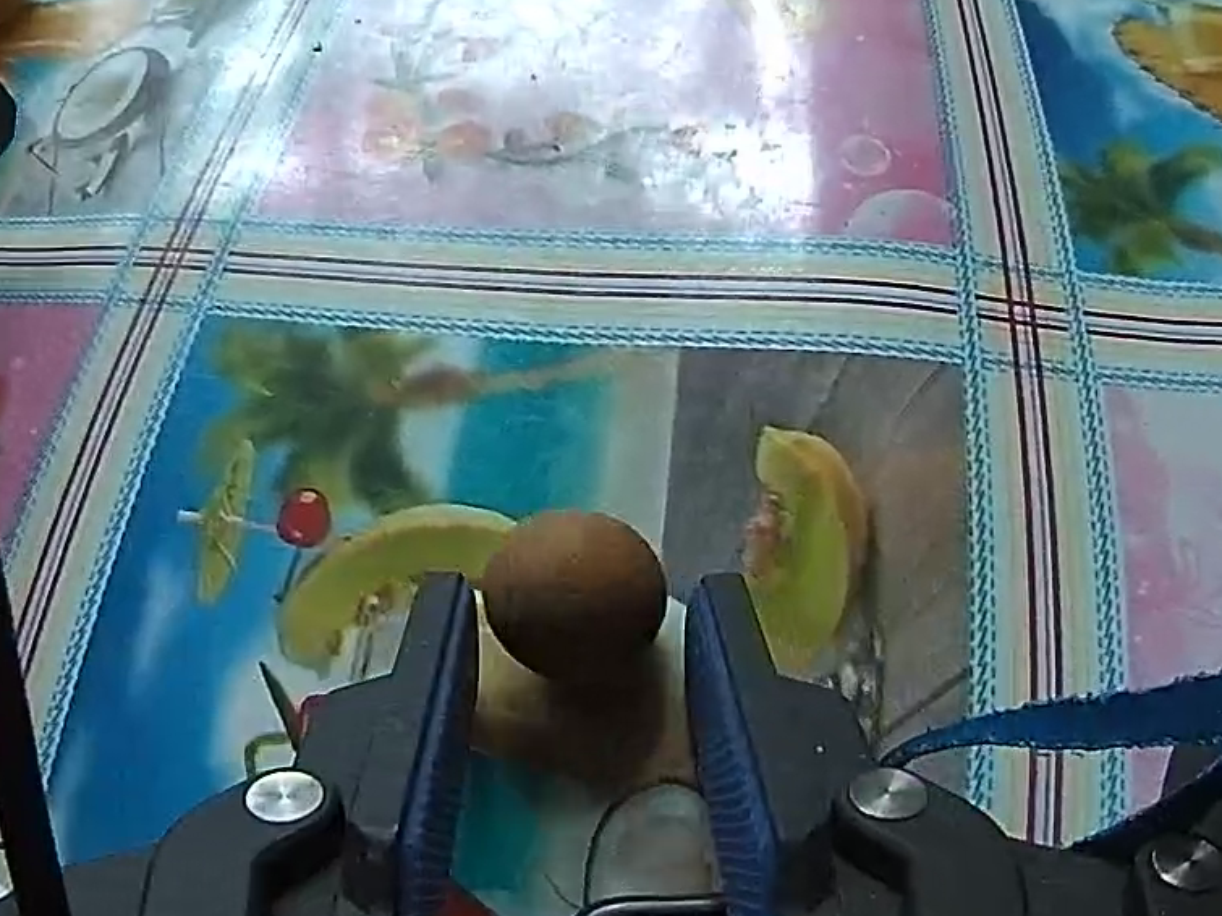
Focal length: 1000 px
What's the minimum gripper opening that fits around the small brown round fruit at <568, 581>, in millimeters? 22 mm.
